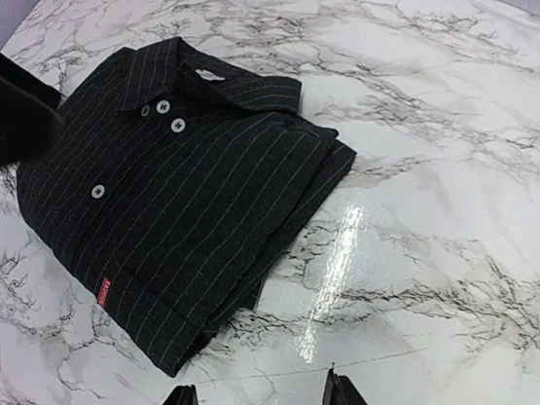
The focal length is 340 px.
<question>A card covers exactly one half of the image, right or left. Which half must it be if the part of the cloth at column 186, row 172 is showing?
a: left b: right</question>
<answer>b</answer>
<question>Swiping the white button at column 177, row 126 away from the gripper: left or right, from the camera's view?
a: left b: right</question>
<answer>a</answer>
